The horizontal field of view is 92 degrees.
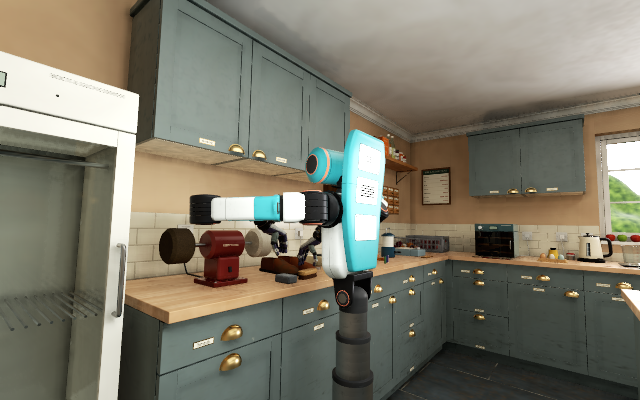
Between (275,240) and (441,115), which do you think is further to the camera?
(441,115)

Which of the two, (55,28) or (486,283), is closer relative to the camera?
(55,28)

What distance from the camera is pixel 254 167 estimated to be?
1.787 metres

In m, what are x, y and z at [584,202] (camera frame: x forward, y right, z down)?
(2.804, 2.413, 0.023)

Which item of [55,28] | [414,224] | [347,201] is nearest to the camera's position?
[347,201]

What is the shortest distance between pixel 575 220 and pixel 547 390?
1.507 m

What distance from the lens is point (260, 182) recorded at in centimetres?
199.9

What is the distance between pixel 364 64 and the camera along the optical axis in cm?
219.8

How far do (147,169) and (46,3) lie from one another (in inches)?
28.34

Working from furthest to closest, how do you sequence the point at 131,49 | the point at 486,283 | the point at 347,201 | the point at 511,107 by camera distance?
the point at 511,107 → the point at 486,283 → the point at 131,49 → the point at 347,201

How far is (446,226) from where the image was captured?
3551 millimetres

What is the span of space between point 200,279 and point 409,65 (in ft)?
6.399

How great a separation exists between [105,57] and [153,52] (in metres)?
0.285

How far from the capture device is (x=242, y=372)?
3.745 ft

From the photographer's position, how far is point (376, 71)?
2294 millimetres

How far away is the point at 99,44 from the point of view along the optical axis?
1.334 metres

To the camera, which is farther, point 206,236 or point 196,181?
point 196,181

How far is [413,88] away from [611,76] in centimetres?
142.6

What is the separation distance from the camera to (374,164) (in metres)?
1.112

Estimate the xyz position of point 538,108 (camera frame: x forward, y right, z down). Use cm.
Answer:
(293.3, 208.5, -87.3)

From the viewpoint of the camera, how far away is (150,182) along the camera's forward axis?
4.838 ft

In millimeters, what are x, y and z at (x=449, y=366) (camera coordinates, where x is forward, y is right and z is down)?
(2610, 1099, 1414)

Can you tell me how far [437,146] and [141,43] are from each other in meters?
3.213
